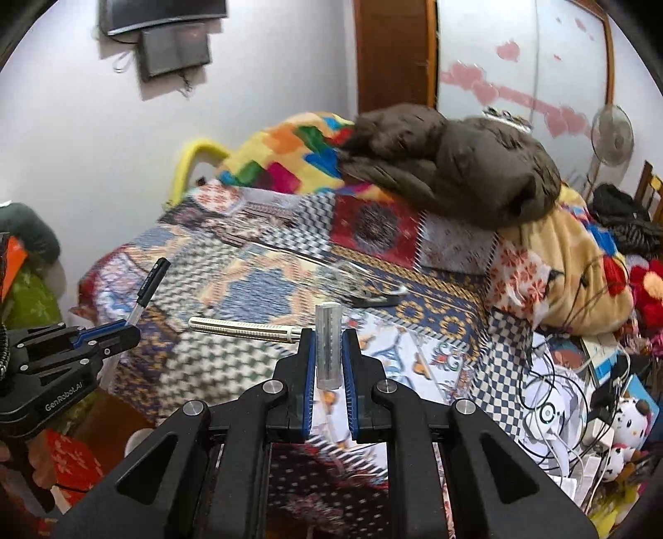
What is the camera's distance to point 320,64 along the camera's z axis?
1740mm

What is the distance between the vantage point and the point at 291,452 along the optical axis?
25.5cm

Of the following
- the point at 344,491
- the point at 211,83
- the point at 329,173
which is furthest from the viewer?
the point at 211,83

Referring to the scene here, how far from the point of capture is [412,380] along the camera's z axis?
11.58 inches

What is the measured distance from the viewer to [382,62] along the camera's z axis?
1.900 meters

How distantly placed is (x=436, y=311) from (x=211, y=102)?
60.34 inches

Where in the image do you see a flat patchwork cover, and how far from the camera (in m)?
(257, 290), 0.426 m

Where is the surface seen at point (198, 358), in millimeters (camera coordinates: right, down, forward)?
(-185, 126, 333)

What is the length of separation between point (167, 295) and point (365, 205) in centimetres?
44.7

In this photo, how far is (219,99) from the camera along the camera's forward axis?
45.86 inches

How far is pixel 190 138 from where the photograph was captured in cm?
113.2

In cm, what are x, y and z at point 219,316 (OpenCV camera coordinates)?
(-16.9, 6.8, 38.9)

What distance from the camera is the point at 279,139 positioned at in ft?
2.502

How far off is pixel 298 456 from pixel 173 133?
1446 mm

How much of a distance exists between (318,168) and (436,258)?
43.6cm

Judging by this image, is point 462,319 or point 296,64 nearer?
point 462,319

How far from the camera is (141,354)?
0.363 meters

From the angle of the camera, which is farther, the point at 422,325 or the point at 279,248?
the point at 279,248
